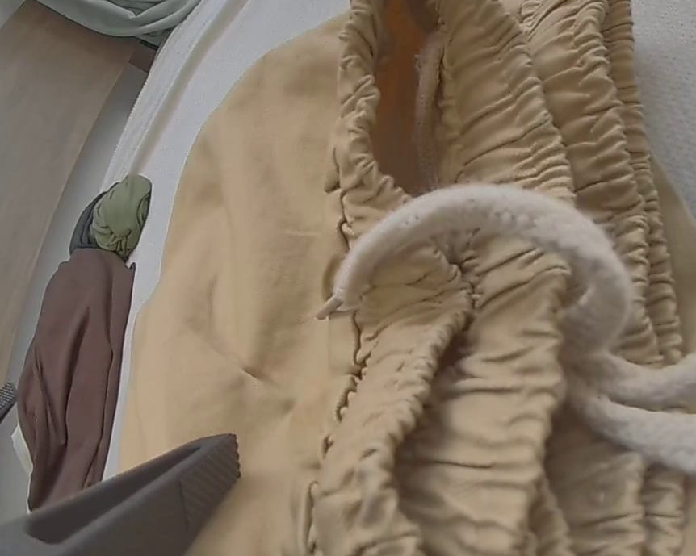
Q1. Is the camera closer to the point at (112,241) than to the point at (260,255)?
A1. no

Q2. Looking at this photo, what's the depth of the point at (144,52)? Use cm. No need to be exact. Number only.
A2. 120

Q3. Which of the point at (308,135) or the point at (185,131) is the shorter distance from the camera?
A3. point at (308,135)

Q4. Quick one: depth of the point at (270,146)? Use cm. No need to be exact. Number only.
A4. 14

Q5. Estimate the camera's range to the point at (688,44). Use cm. No need to be exact. Number only.
A5. 7

Q6. Compute the norm of the vector from the point at (185,131) to the point at (112,241). Use cm. No need to be exact. Number only.
A6. 17

